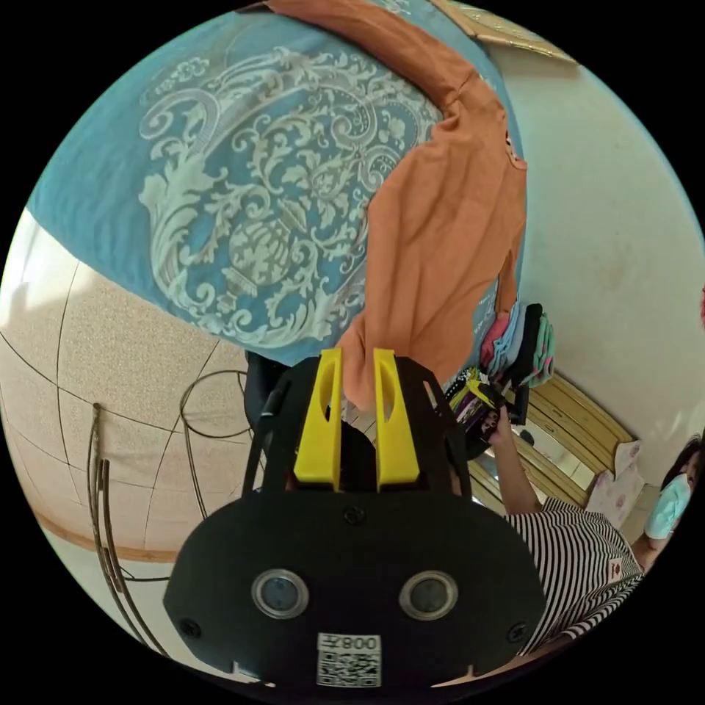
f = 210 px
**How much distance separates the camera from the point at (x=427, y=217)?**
approximately 0.366 meters

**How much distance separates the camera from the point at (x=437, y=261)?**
approximately 0.456 meters

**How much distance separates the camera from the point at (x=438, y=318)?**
approximately 0.634 meters

